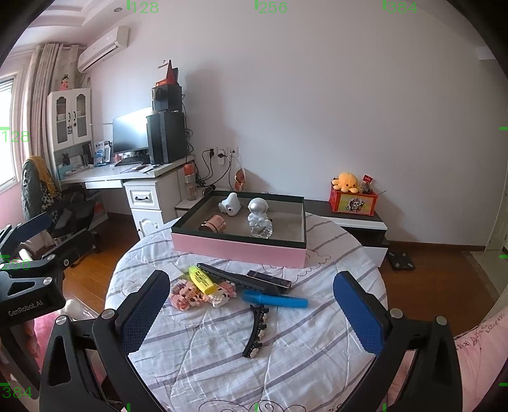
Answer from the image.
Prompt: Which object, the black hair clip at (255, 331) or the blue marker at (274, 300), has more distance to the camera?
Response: the blue marker

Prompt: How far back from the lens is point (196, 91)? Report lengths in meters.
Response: 1.252m

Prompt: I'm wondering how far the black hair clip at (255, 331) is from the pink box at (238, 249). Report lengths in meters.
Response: 0.167m

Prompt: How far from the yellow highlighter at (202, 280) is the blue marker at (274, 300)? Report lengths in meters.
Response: 0.116m

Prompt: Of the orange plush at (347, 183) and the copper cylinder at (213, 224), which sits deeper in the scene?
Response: the orange plush

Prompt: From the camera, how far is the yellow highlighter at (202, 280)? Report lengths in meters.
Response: 0.288m

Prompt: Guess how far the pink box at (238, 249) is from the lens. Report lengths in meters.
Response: 0.365m

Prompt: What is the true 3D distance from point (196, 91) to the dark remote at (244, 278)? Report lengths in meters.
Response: 1.488m

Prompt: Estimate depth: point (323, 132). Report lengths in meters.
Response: 1.218m

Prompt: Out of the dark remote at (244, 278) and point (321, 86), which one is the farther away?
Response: point (321, 86)

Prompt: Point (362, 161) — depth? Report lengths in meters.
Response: 1.239m

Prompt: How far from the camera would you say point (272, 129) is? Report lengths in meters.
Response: 1.286m

